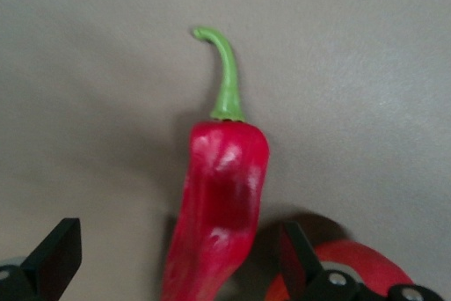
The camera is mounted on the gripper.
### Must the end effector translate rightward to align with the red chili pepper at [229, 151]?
yes

